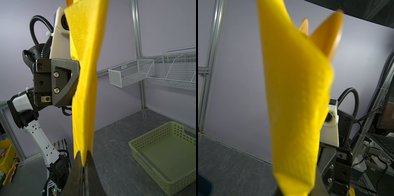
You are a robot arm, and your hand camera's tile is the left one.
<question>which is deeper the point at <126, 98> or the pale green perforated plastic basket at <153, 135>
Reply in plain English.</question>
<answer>It's the point at <126, 98>.</answer>
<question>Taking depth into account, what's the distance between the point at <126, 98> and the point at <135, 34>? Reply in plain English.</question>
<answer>455 mm</answer>
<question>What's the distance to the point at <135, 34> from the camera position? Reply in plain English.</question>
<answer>I'd say 845 mm.</answer>
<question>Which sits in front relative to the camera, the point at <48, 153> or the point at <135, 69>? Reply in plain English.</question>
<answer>It looks like the point at <48, 153> is nearer.</answer>
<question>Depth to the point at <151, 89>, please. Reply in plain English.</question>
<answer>The depth is 919 mm.</answer>
